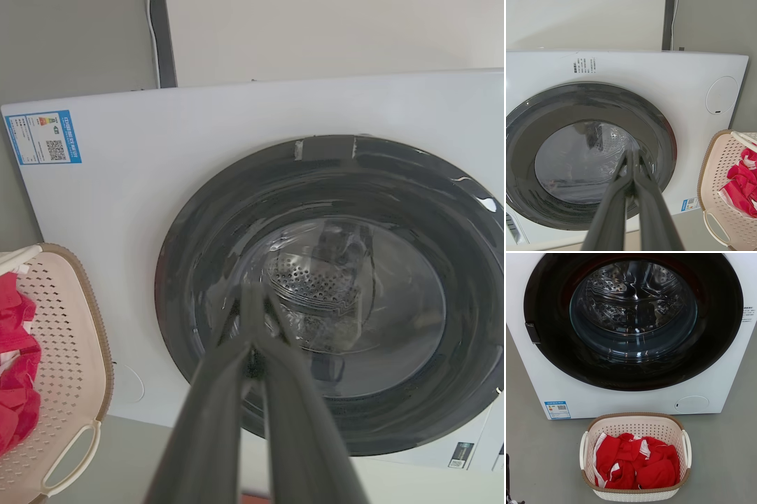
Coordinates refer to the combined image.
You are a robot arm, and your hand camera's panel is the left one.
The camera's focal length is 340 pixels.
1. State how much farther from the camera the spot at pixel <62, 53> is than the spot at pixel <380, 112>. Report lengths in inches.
8.0 inches.
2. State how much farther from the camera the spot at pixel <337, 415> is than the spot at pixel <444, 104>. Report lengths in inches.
6.3 inches.
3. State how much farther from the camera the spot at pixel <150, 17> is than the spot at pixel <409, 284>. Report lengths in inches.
13.6 inches.
